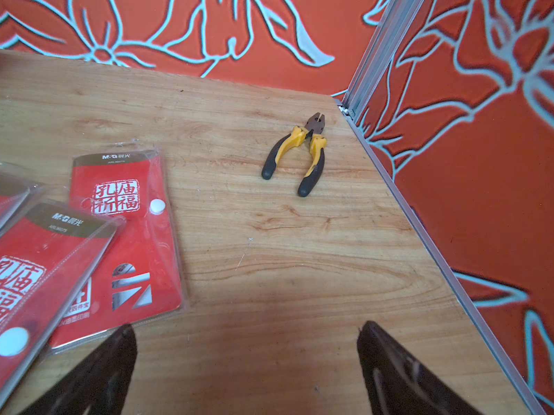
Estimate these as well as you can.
Input: what is distance of the red walls seen at column 499, row 180 to the camera
(Unit: mm) Use a full sentence.
Output: From the lens, the red walls seen at column 499, row 180 is about 271 mm away.
Input: Quick check: how far is pixel column 334, row 340 from pixel column 459, row 119 in mm? Use a full sentence.
Output: The direct distance between pixel column 334, row 340 and pixel column 459, row 119 works out to 290 mm.
Input: Between pixel column 334, row 340 and pixel column 459, row 119, how much farther out is the latter in mm? Use a full sentence.
Output: The difference in camera distance, pixel column 459, row 119 minus pixel column 334, row 340, is 128 mm.
Input: Is pixel column 234, row 40 more distant from the camera than 600 mm? (Y/N)
Output: N.
Input: Check which of pixel column 54, row 389 and pixel column 124, row 370 is farther from the camera. Use a full sentence.
Output: Of pixel column 54, row 389 and pixel column 124, row 370, the more distant from the viewpoint is pixel column 124, row 370.
Input: What's the z-distance of pixel column 14, row 197 from the camera in mm? Use a full sentence.
Output: Pixel column 14, row 197 has a depth from the camera of 167 mm.
